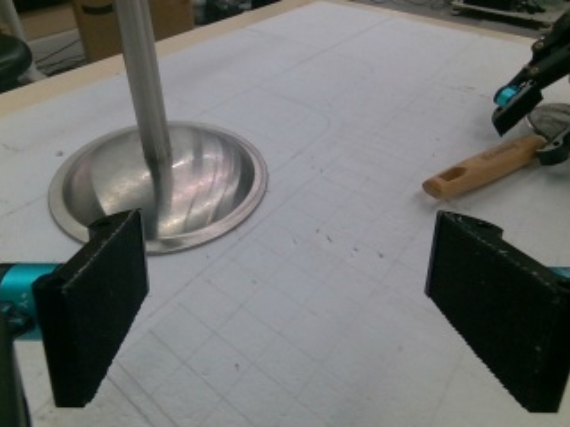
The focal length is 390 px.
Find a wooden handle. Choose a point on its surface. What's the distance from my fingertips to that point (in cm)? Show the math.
Where the fingertips would meet: pixel (282, 239), depth ≈ 11.4 cm
Wooden handle: pixel (499, 161), depth ≈ 26.2 cm
Forward = object depth − fingertip depth = 26.2 − 11.4 = 14.8 cm
Right of the fingertips ≈ 16.1 cm
Down from the fingertips ≈ -4.3 cm
Straight-line distance = √(forward² + right² + down²) = √(14.8² + 16.1² + (-4.3)²) = 22.3 cm
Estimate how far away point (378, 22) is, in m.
0.55
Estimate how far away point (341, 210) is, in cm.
25.1
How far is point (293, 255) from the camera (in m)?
0.22
